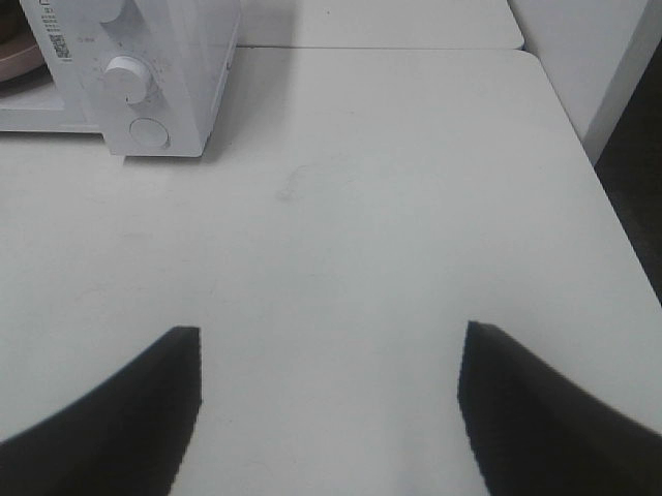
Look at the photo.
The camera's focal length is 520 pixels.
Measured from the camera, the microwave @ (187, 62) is 467mm away.
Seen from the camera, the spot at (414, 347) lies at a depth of 401mm.
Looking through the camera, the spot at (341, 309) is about 424mm away.
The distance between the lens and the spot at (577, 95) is 600mm.
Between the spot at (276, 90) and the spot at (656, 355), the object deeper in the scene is the spot at (276, 90).
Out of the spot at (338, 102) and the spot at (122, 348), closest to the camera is the spot at (122, 348).
